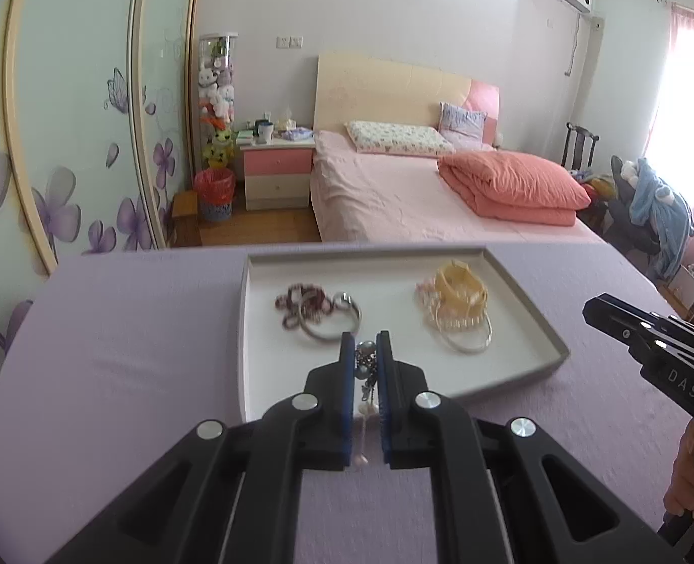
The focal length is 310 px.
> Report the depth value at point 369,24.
Approx. 1.559 metres
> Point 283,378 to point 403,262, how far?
Approx. 0.216 metres
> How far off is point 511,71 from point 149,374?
Approx. 2.934 metres
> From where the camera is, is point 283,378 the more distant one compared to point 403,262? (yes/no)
No
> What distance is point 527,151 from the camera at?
Approx. 2.426 metres
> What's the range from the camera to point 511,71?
Approx. 1.890 metres
